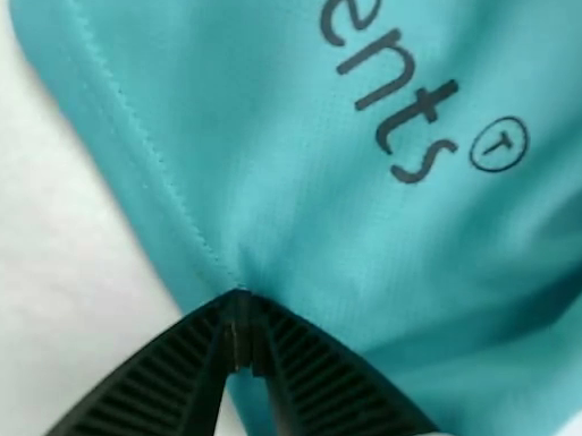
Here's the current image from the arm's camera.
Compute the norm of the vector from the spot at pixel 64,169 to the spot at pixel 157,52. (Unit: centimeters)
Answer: Approximately 3.5 centimetres.
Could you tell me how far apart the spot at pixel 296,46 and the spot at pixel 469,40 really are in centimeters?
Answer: Straight line: 3.5 centimetres.
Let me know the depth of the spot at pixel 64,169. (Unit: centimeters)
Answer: It's roughly 11.9 centimetres from the lens.
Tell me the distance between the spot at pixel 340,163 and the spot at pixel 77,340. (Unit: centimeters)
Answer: Roughly 7.9 centimetres.
